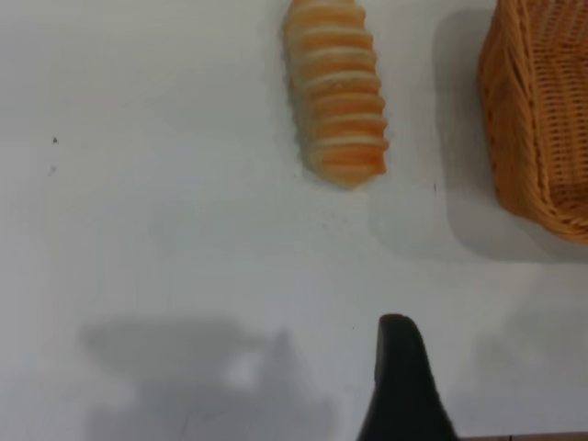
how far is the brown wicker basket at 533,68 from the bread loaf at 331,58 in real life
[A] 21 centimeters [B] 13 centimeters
B
